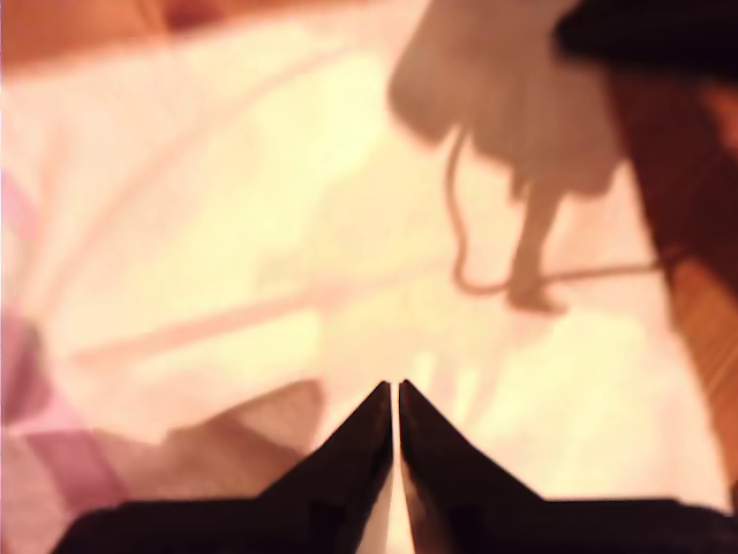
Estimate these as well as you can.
Is the distance from the camera to point (46, 420) smaller than the distance from the camera to point (682, 463)? Reply YES or NO.
YES

Could you figure out which of point (712, 326) and point (211, 178) is farther away?
point (712, 326)

Depth reading at point (315, 40) in inches? Digits only.
7.2

How far back from the lens is point (171, 231) in inches? Digits only.
6.3

Range to point (58, 20) in inches? Digits only.
5.9

Give an estimate of the distance between point (58, 20) and point (171, 231). Answer in inches. Digits only.
2.6

